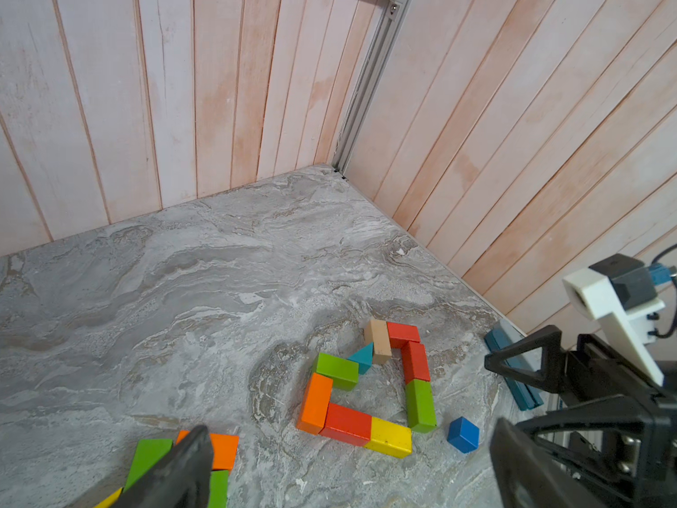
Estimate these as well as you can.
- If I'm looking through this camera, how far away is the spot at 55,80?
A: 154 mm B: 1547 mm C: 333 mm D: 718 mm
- C
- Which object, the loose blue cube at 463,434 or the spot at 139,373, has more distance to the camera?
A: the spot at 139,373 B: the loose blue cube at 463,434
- B
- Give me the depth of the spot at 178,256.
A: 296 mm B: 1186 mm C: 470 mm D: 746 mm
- C
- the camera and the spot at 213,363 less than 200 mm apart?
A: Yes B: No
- B
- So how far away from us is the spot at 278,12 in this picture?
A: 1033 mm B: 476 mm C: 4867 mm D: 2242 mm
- B
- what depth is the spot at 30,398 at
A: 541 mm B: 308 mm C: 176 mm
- B
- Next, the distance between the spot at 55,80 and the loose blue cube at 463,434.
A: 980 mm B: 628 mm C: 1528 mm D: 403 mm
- B
